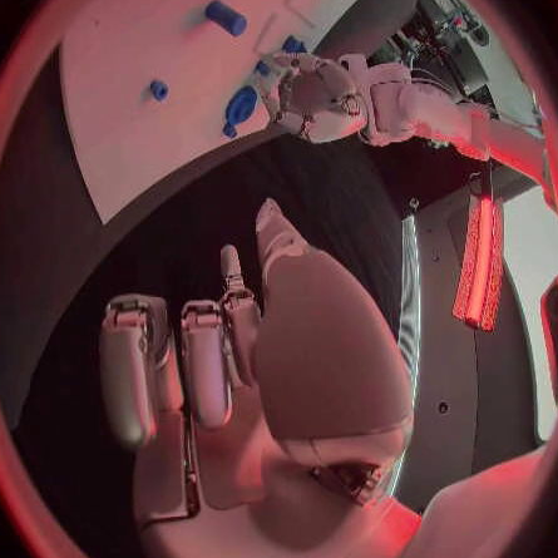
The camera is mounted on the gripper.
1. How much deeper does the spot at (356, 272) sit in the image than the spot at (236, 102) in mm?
Approx. 1004 millimeters
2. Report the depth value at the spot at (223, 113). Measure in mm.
Approx. 213 millimeters
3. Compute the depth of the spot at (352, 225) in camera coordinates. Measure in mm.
Approx. 1289 millimeters
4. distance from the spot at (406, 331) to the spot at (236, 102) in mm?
Approx. 2228 millimeters
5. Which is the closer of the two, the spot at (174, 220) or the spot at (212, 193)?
The spot at (174, 220)
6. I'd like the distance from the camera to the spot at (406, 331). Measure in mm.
Approx. 1614 millimeters
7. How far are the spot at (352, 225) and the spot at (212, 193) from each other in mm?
Approx. 1224 millimeters
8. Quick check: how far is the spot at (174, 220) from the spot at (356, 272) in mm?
Approx. 1217 millimeters
